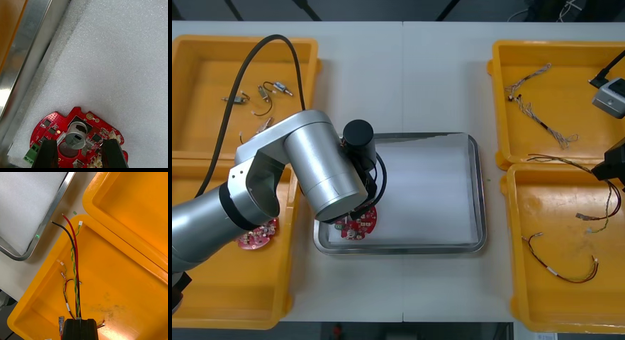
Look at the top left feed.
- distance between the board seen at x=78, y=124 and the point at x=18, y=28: 8.1 centimeters.
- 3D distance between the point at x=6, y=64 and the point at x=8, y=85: 1.3 centimeters.
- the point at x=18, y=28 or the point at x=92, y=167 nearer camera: The point at x=18, y=28.
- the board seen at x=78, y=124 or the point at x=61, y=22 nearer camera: The point at x=61, y=22.
